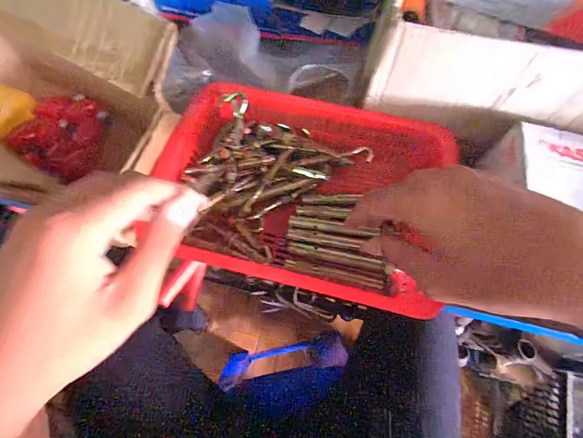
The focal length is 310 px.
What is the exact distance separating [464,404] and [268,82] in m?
1.028

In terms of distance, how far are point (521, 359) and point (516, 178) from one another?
2.320 ft

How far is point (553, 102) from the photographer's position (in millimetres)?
270

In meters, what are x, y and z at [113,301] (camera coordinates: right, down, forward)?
(-0.099, 0.046, 0.172)

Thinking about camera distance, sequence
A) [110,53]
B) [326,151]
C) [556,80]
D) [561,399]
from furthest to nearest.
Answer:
[561,399], [326,151], [110,53], [556,80]

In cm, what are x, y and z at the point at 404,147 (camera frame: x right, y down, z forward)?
(12.1, -7.6, 33.1)

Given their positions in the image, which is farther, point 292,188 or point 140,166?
point 292,188

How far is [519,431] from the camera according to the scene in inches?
30.80

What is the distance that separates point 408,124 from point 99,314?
32.3 centimetres

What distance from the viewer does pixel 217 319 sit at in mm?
1007

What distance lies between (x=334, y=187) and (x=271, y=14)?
217 mm

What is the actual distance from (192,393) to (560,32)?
731 mm

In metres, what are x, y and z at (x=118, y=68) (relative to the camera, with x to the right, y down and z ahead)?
(-0.154, -0.135, 0.276)

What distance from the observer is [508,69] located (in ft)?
0.843

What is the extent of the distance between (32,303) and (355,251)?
24.9cm

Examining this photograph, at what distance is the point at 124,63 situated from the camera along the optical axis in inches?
10.87

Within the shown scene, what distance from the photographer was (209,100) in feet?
1.119

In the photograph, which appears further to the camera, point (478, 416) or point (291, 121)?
point (478, 416)

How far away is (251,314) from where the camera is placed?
101.6 cm

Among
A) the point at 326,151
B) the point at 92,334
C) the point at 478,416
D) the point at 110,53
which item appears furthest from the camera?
the point at 478,416

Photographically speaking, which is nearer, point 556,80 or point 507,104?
point 556,80

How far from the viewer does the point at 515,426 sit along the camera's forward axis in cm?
79.5

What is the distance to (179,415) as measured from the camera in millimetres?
533
